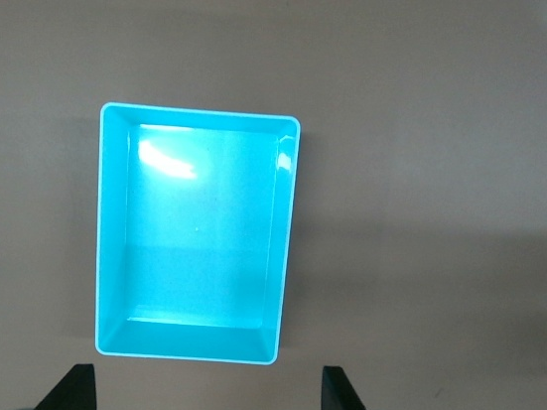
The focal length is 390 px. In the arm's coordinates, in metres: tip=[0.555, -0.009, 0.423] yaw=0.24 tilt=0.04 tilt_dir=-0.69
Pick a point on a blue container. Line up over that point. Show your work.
Blue container: at (195, 239)
Going straight down, the gripper lands at: (218, 248)
Error right in the picture ≈ -0.035 m
Error up in the picture ≈ 0.015 m
Picture right, in the arm's axes = (cos(yaw), sin(yaw)) = (cos(0.24), sin(0.24)) = (0.971, 0.238)
Picture up, in the arm's axes = (-sin(yaw), cos(yaw)) = (-0.238, 0.971)
Move = error right × picture right + error up × picture up = -0.035 × (0.971, 0.238) + 0.015 × (-0.238, 0.971) = (-0.038, 0.006) m
New position = tip + move = (0.555, -0.009) + (-0.038, 0.006) = (0.517, -0.003) m
Distance to move = √((-0.038)² + 0.006²) = 0.038 m
Lined up before the move (within 0.02 m)? 0.038 ≥ 0.02, so no
